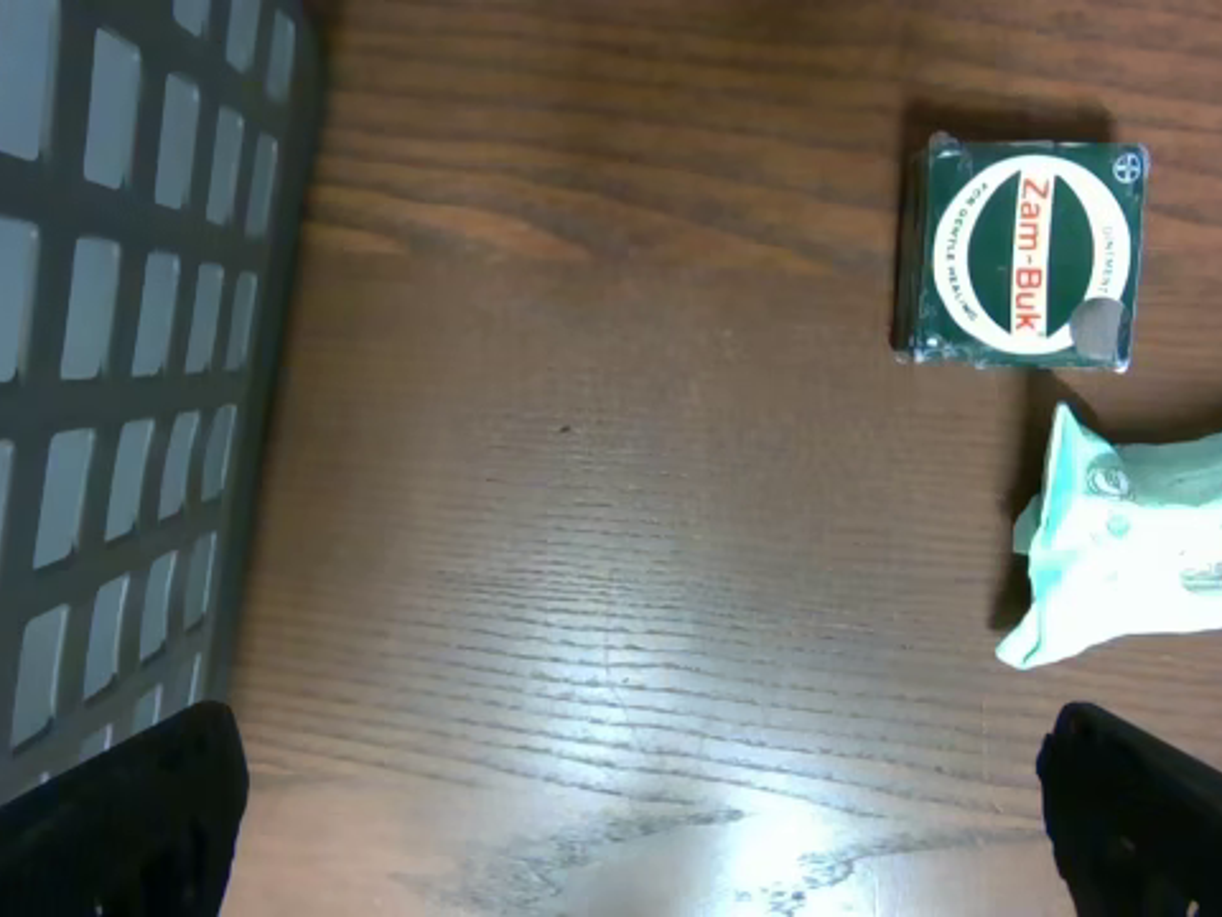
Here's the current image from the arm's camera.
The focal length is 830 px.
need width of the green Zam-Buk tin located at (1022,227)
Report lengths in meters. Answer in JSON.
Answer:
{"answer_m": 0.064}
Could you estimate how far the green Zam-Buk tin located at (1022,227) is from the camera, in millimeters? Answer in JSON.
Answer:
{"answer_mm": 231}
